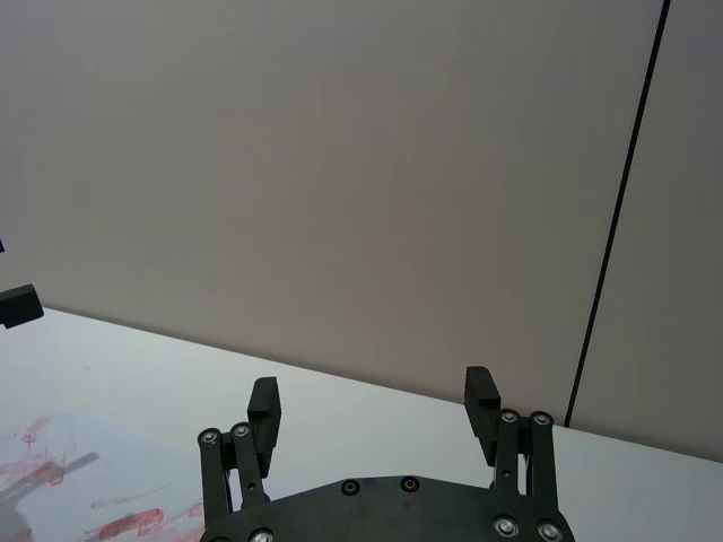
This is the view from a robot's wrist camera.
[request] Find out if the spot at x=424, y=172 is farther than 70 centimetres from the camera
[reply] no
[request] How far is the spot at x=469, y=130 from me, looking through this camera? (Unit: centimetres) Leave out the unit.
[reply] 35.1
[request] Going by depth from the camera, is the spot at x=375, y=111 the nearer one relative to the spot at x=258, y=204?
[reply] yes
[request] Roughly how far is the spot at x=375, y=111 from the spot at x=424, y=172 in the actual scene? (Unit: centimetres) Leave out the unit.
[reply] 6.5
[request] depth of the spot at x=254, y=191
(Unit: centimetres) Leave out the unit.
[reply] 45.1
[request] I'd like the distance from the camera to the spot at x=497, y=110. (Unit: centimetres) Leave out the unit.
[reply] 33.7
